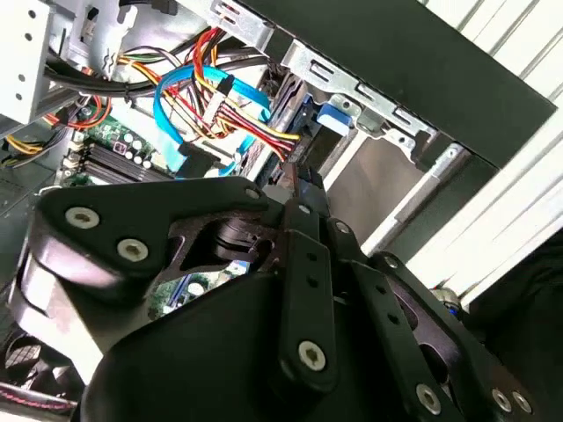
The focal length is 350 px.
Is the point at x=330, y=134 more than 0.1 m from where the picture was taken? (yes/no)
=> Yes
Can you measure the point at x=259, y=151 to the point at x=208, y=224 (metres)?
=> 0.110
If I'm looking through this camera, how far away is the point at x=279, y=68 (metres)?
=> 0.281
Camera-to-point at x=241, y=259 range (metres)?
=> 0.113
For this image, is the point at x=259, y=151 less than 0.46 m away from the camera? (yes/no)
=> Yes
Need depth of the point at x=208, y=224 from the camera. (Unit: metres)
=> 0.106
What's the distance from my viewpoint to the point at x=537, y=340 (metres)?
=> 0.639
